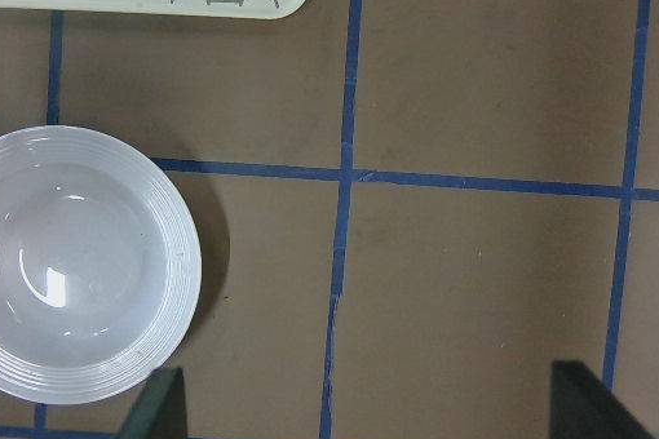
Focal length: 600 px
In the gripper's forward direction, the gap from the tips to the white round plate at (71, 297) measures 0.336 m.
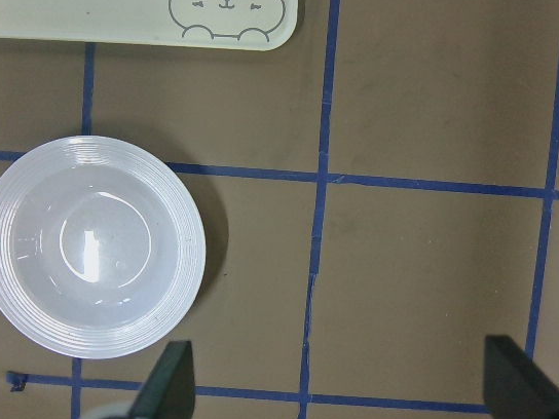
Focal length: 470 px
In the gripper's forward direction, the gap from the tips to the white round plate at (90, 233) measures 0.334 m.
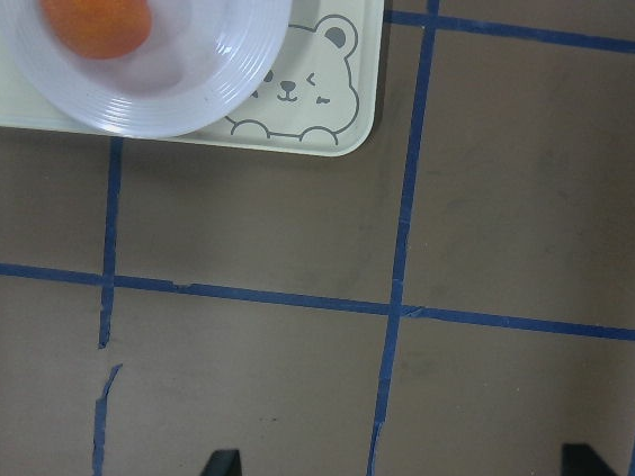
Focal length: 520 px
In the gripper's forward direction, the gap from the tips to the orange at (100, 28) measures 0.238 m.
